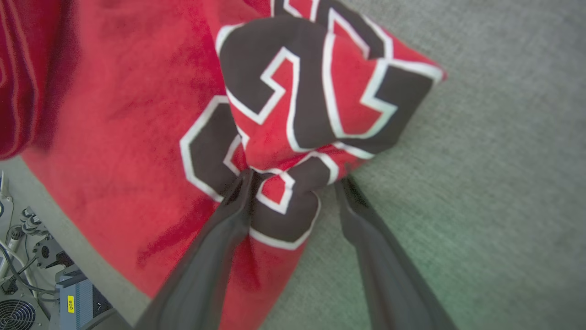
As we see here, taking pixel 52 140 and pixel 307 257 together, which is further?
pixel 52 140

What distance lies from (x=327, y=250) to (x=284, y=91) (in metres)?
0.07

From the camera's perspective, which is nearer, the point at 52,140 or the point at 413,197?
the point at 413,197

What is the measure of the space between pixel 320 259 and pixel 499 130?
0.08 m

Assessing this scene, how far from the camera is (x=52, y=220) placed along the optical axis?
15.7 cm

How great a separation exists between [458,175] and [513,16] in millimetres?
61

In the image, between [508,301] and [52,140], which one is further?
[52,140]

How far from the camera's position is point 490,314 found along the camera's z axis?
82 mm

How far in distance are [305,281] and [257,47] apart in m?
0.10

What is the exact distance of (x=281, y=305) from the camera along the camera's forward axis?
4.12 inches

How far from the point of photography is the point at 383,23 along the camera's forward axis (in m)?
0.09

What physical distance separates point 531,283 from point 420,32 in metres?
0.10

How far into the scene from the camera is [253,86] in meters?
0.09

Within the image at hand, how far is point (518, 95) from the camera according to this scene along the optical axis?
0.08m

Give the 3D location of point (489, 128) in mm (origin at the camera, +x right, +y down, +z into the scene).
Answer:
(72, -12, 79)

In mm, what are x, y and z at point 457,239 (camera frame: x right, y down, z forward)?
(63, 30, 83)

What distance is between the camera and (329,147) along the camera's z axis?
0.09 metres

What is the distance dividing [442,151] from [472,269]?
0.153 ft

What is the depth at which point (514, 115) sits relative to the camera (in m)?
0.08

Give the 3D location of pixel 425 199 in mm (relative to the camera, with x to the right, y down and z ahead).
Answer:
(51, 14, 85)

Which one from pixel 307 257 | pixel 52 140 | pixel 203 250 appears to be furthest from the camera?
pixel 52 140

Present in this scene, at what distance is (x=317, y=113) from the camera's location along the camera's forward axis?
0.253ft

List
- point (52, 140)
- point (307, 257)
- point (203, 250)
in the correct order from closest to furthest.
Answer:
point (203, 250)
point (307, 257)
point (52, 140)
